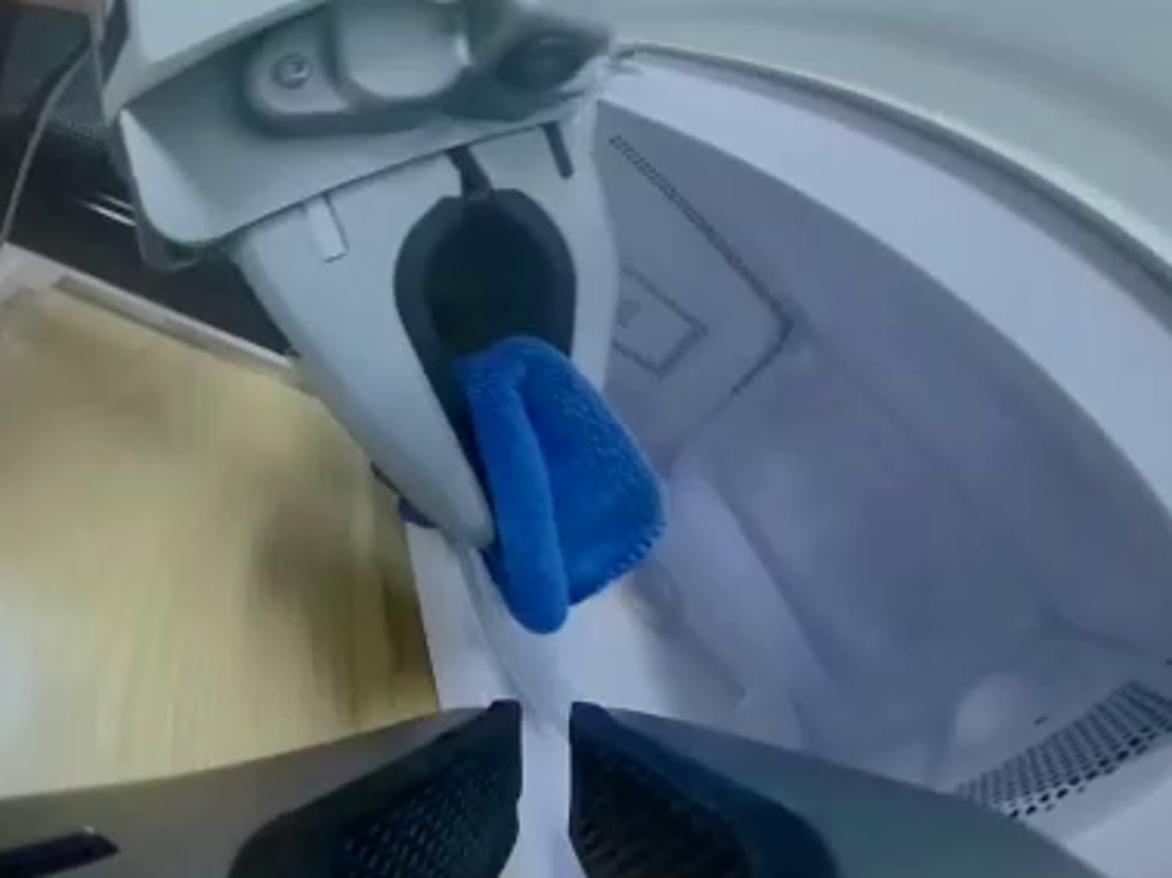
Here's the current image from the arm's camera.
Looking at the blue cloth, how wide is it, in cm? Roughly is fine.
approx. 4cm
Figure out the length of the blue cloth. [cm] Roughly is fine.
approx. 8cm
